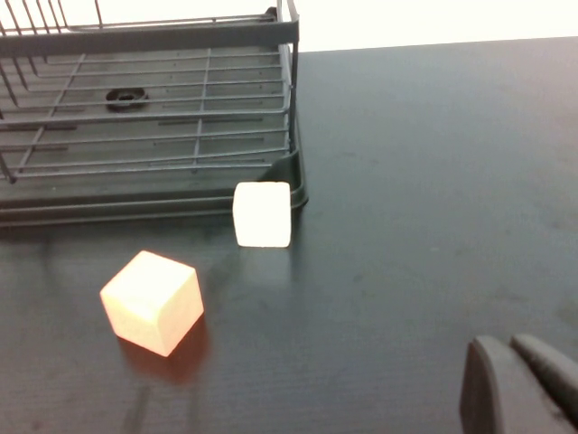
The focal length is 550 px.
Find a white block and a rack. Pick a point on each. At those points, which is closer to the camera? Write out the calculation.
White block: at (151, 300), depth ≈ 29.8 cm
Rack: at (131, 119), depth ≈ 48.3 cm
Depths: 29.8 < 48.3
Answer: white block
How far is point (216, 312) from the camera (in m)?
0.342
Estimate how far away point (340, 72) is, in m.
0.600
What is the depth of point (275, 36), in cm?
33.9
